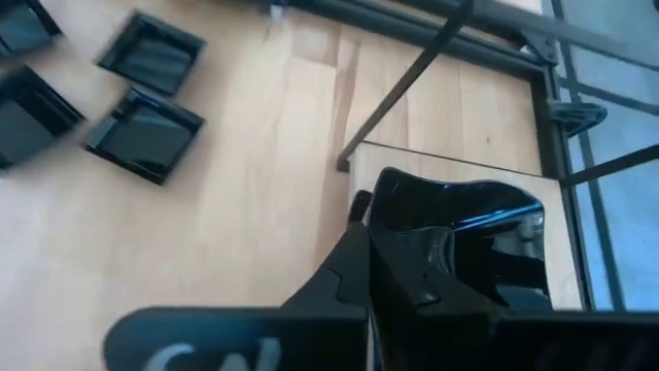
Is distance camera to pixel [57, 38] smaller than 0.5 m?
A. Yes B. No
A.
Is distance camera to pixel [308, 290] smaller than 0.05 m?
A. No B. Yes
A.
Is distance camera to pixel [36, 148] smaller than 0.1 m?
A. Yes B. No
B.
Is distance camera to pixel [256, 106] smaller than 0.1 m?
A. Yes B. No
B.
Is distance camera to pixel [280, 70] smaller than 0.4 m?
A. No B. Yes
B.
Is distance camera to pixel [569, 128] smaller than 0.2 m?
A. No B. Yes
A.
